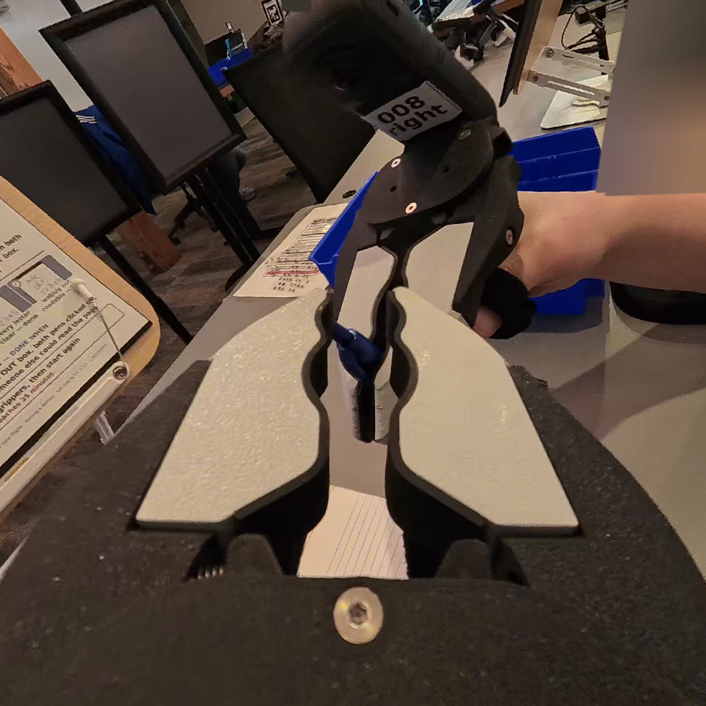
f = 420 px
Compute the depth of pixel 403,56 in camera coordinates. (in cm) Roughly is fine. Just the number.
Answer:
15
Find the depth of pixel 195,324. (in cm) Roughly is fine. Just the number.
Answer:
230
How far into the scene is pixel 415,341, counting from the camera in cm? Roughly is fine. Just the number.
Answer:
10
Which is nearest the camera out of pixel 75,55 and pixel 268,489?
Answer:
pixel 268,489
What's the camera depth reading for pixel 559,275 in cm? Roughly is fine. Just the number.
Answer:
20
